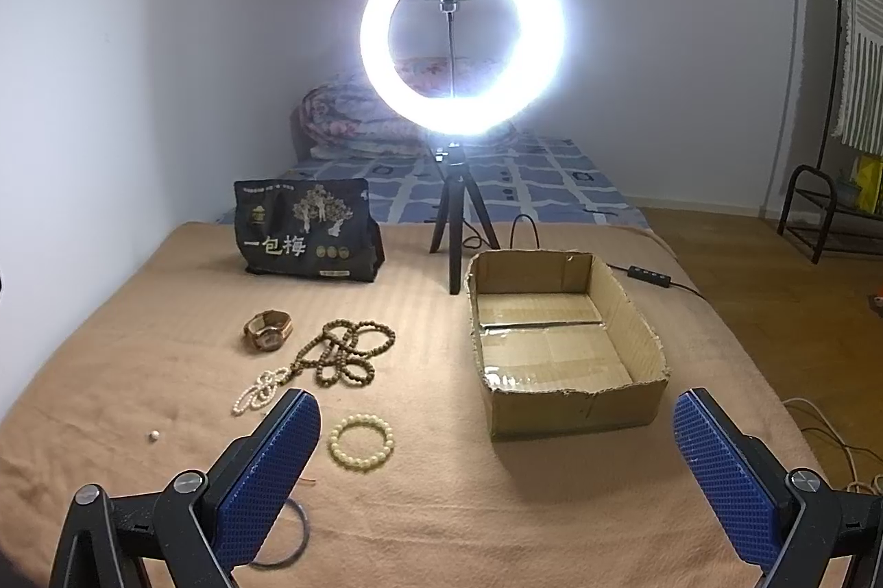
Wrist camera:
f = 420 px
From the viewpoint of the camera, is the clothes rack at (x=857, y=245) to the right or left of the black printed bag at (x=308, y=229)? right
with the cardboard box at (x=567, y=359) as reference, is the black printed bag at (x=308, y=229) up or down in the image up
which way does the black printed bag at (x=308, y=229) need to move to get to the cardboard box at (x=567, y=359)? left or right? right
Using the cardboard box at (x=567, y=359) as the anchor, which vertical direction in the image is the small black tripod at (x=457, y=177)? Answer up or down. up
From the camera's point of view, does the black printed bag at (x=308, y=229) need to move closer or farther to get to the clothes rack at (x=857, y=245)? farther
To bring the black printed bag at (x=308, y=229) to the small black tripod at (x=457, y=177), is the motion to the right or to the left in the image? right
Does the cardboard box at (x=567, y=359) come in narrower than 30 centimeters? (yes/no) Yes.
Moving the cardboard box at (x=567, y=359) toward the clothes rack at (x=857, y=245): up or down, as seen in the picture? up
